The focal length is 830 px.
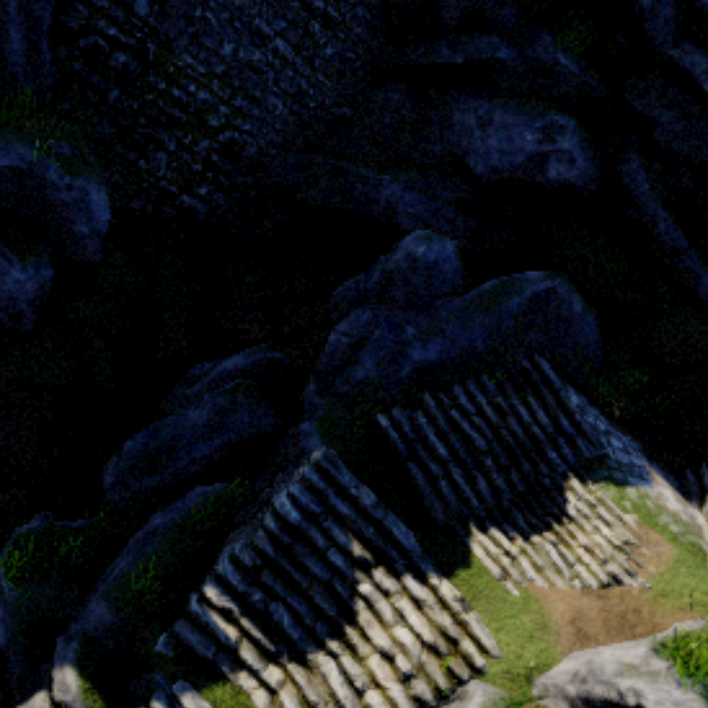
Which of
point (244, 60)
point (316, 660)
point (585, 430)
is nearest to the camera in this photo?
point (316, 660)

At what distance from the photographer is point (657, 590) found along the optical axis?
42.9 feet

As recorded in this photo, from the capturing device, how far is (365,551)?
39.6 feet

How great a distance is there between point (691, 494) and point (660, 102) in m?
8.35

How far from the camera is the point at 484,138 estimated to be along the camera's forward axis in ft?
62.1

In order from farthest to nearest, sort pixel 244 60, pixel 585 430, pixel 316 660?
pixel 244 60 → pixel 585 430 → pixel 316 660

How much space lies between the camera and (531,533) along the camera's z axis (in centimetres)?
1368

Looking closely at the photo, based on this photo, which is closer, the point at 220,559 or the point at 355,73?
the point at 220,559

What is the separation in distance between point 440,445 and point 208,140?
9.46 meters

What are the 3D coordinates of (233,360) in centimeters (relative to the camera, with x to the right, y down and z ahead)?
(-246, 23, 1676)

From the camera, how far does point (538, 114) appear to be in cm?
1888

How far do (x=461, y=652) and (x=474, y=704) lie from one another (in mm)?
1091

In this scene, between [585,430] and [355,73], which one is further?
[355,73]

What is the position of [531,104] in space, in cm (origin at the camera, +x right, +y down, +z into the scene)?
(355, -491, 1899)

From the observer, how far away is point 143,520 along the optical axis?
14665 millimetres

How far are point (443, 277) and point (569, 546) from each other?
228 inches

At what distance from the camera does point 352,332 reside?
638 inches

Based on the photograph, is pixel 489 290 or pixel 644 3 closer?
pixel 489 290

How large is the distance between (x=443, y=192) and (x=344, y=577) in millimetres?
10187

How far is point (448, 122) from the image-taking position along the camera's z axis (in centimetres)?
1963

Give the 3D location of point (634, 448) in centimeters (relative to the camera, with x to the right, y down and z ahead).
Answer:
(546, 200, 1687)

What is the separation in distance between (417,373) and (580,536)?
4.11m

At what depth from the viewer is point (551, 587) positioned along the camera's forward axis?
12.7 metres
